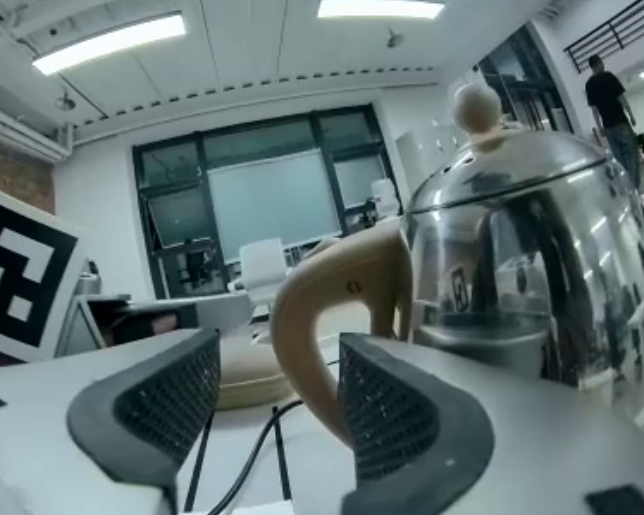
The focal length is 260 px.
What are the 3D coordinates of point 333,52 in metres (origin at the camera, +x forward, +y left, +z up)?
(2.507, -0.215, 2.385)

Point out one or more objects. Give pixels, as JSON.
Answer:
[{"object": "handle", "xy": [314, 312]}]

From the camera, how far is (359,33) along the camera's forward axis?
7.389ft

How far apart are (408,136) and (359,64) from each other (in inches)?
47.07

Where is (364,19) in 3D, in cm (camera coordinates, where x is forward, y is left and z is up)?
(203.3, -54.4, 240.5)

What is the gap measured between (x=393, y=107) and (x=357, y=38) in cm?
124.7

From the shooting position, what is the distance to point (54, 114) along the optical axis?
1.733 m

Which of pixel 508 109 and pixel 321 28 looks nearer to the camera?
pixel 321 28

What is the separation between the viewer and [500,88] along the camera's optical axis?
3964mm

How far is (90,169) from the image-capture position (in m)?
2.393

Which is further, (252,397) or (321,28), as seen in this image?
(321,28)

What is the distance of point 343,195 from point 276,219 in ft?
3.284

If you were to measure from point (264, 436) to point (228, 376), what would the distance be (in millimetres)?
101

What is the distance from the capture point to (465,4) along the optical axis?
1942 mm

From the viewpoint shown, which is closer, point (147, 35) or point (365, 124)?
point (147, 35)

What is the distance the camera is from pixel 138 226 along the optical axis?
274.1 centimetres

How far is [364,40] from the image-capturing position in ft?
7.870

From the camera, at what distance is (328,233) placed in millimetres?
3549
